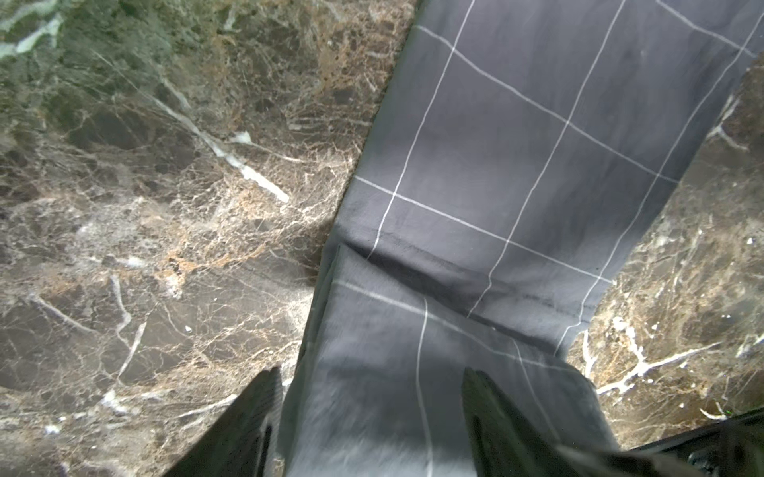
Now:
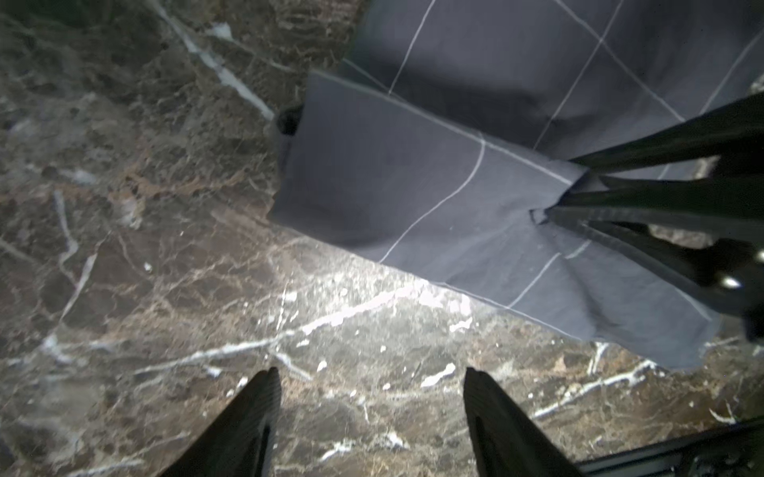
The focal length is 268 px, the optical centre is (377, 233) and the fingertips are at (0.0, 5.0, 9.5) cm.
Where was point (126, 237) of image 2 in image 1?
[170, 306]
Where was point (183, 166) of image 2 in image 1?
[215, 245]
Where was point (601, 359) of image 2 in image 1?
[591, 372]
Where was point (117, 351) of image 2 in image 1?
[164, 399]
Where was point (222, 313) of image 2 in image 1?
[251, 361]
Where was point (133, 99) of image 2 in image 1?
[174, 198]
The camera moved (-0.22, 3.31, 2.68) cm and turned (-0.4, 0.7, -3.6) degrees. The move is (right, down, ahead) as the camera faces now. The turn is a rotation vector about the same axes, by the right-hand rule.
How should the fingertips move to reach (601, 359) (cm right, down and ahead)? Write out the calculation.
Same point in image 1: (591, 372)
Lens distortion: small
With the camera's turn undone = (591, 372) rotated by (0.4, -0.7, 3.6) degrees = (576, 381)
Disparity in x = 576 - 601 = -25 px
Pixels from centre = 576 - 377 = 199 px
Depth = (focal length * move right - pixels from centre * move ahead) / disparity = (268 * (-0.22) - 199 * 2.68) / (-25) = (-58.96 - 533.32) / (-25) = -592.28 / (-25) = 23.7 cm
Right of the camera ≈ 19.9 cm
Down from the camera ≈ 10.5 cm
From the fingertips = (right, down, depth) - fingertips = (19.9, 10.5, 23.7) - (0.0, 5.0, 9.5) = (19.9, 5.5, 14.2) cm
Would the fingertips close on that exact spot? no
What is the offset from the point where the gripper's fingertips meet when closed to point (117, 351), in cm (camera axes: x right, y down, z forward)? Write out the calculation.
Same point in image 1: (164, 399)
Lens distortion: small, but non-square pixels can throw off triangulation
Estimated depth ≈ 16.4 cm
Right of the camera ≈ -16.0 cm
Down from the camera ≈ 6.8 cm
From the fingertips = (right, down, depth) - fingertips = (-16.0, 6.8, 16.4) - (0.0, 5.0, 9.5) = (-16.0, 1.8, 6.9) cm
Would the fingertips close on that exact spot? no
